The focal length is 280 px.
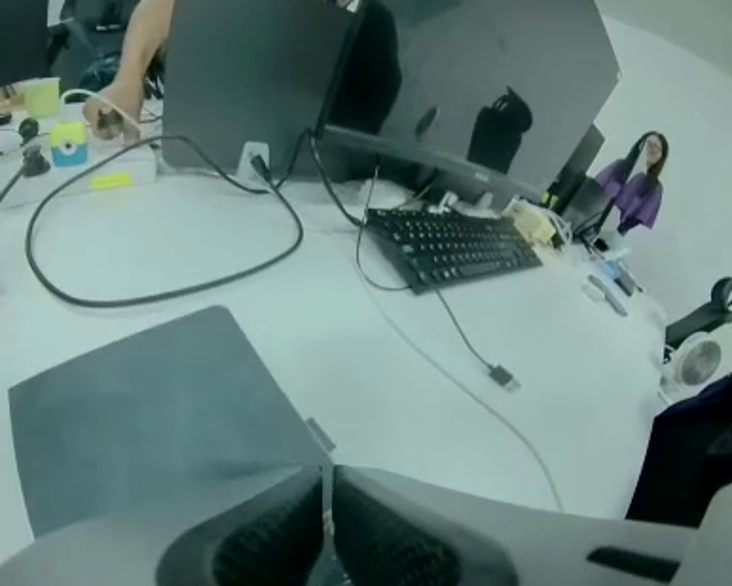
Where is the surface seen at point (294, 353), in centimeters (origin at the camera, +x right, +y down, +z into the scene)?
(-5.2, 4.4, 20.1)

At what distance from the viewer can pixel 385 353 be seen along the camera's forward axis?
0.778 ft

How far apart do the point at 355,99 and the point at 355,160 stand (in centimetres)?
18.5

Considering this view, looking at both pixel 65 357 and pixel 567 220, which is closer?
pixel 65 357

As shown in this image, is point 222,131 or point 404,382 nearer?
point 404,382

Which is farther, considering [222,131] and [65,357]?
[222,131]

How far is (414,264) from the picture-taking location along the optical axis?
0.325 meters

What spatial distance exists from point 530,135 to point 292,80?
1.312ft

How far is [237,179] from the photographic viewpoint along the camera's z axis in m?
0.371

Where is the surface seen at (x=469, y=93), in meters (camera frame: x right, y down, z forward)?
(0.133, -0.250, 0.324)

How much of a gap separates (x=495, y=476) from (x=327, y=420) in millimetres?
139

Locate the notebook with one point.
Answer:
(148, 416)

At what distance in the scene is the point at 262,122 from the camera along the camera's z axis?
33.9cm

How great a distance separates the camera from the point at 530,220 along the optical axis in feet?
2.485

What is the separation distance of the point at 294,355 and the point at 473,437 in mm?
154

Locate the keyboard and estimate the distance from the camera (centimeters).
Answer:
[452, 249], 39.6 centimeters

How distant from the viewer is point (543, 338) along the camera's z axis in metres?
0.373

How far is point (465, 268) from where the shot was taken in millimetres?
381

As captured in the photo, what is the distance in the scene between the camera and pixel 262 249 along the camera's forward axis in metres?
0.279
